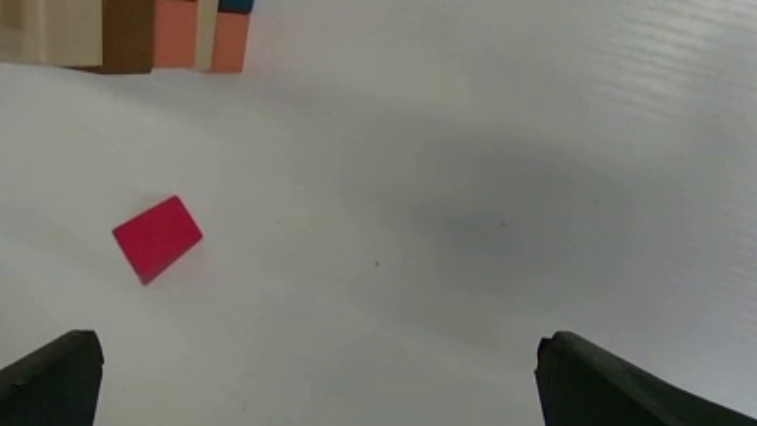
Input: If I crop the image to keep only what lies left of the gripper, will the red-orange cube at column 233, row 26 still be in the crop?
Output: Yes.
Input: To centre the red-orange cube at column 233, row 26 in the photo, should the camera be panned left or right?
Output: Left.
